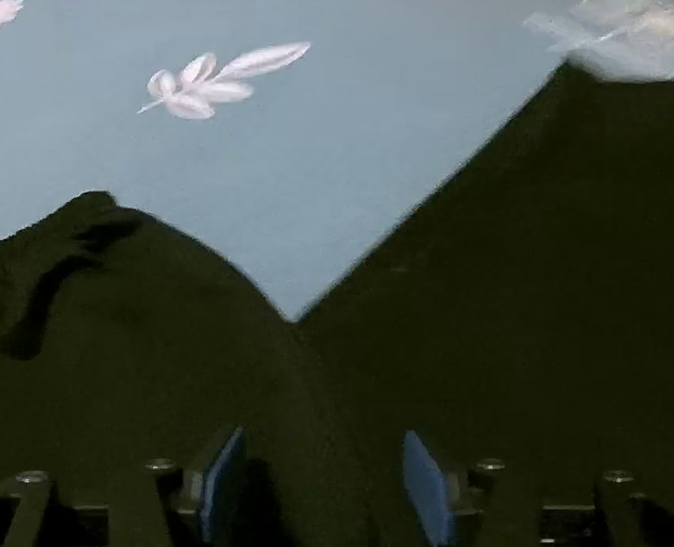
Q: In this photo, does pixel <645, 278> lie less than 500 mm from the point the shot was taken from? Reply YES or NO.
A: YES
Q: Report the depth value at pixel <63, 19>. No need to be exact.
A: 492 mm
Q: What's the distance from my viewpoint to pixel <78, 131>? No need to be exact.
A: 352 mm
Q: Tell me the distance from the viewpoint to pixel <333, 195>. No need to be exact.
A: 297 mm
Q: Quick one: depth of pixel <171, 370>? No need to be exact.
A: 215 mm
Q: Along the viewing direction, how far away is pixel <388, 189>? No need to be exact.
A: 298 mm
Q: Please give distance of pixel <388, 189> from pixel <333, 195>. No need to be exact.
A: 29 mm
Q: Looking at this photo, what's the depth of pixel <667, 23>? No need to be exact.
A: 454 mm
